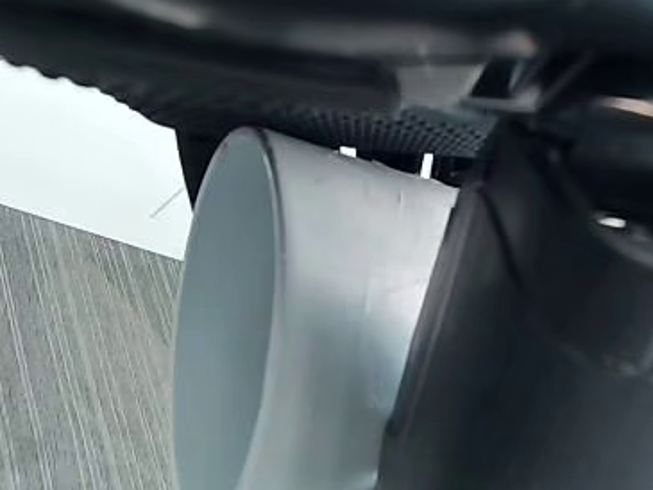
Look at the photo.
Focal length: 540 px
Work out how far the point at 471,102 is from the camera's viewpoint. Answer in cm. ~7cm.
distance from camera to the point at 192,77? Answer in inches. ~3in.
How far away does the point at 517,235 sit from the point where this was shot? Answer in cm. ~6cm.
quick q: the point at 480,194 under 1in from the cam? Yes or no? No.
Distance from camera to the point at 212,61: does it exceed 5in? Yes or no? No.
